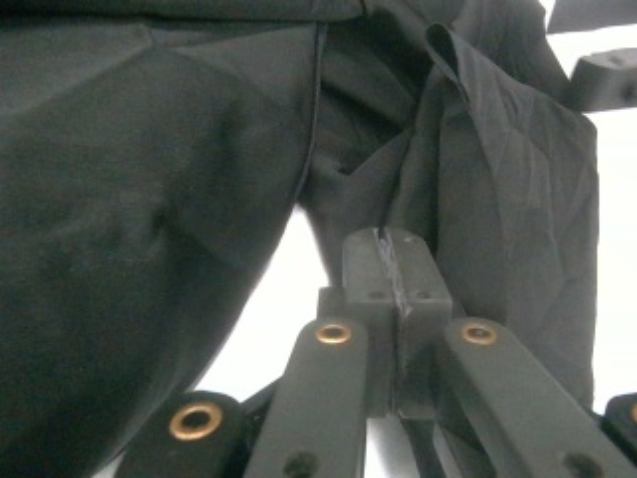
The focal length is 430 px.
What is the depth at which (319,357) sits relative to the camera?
64mm

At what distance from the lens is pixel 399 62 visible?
0.518 ft

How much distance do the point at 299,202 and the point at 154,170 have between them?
5.1 cm

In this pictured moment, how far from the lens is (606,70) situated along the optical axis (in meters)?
0.135

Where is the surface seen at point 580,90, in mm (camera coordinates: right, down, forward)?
(91, -52, 145)

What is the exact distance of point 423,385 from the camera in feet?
0.259

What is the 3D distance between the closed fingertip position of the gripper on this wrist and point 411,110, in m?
0.072

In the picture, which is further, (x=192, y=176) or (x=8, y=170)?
(x=192, y=176)

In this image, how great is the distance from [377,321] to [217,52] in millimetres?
70

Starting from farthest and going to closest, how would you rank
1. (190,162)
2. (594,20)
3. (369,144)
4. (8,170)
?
1. (594,20)
2. (369,144)
3. (190,162)
4. (8,170)

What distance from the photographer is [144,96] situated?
82mm

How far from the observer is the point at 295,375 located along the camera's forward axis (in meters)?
0.061

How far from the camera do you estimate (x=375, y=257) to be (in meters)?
0.092

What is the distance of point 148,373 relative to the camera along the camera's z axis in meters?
0.075

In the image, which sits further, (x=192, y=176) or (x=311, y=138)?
(x=311, y=138)

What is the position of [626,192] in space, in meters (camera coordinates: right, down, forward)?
(0.165, -0.025, 0.223)

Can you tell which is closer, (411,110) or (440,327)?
(440,327)

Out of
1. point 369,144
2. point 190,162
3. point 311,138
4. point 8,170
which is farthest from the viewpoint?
point 369,144

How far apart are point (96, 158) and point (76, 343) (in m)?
0.029

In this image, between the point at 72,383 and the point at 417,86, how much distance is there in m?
0.146

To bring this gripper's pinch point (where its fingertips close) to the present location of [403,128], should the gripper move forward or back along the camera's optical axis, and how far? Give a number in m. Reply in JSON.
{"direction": "forward", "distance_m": 0.044}

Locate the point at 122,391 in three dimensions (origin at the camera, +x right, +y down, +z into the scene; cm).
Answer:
(-3.1, 2.4, 7.0)

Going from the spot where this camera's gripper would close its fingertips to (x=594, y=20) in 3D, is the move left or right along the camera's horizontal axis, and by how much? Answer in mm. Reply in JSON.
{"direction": "right", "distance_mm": 97}

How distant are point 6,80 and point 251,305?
6.7 cm

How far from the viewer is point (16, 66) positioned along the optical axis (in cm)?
7.6

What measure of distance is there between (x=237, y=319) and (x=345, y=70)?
0.300 feet

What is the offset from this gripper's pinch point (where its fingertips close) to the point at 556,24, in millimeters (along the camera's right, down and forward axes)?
(82, -90, 60)
